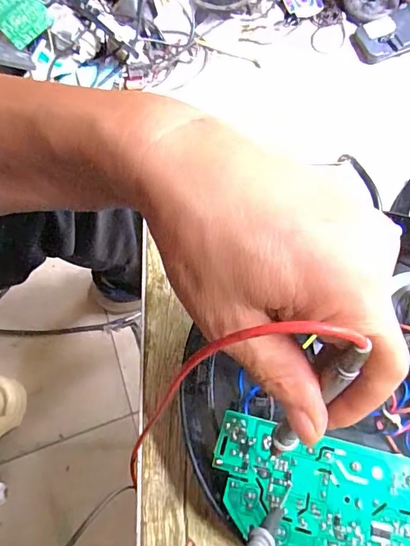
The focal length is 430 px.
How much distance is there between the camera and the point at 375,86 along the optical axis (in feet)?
3.169

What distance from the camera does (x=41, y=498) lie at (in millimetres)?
749

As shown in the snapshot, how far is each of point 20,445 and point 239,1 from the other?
3.147ft

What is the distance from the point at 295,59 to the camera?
0.977 metres

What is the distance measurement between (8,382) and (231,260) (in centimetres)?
72.1

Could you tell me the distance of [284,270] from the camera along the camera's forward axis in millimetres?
140

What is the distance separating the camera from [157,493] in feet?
0.975

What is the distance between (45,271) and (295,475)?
2.292 feet

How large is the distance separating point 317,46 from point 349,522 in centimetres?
99.6

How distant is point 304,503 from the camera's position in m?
0.255

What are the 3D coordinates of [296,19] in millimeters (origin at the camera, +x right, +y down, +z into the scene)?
(222, -599, 945)

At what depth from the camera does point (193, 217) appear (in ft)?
0.479

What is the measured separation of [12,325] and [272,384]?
2.451ft

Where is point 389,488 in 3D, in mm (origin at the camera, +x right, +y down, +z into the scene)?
(110, 124, 252)

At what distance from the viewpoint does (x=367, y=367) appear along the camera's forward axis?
6.10 inches

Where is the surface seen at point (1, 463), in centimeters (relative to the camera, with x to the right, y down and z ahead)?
(-31.5, 29.8, 76.3)

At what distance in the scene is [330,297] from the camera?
139mm

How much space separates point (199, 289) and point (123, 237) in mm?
331
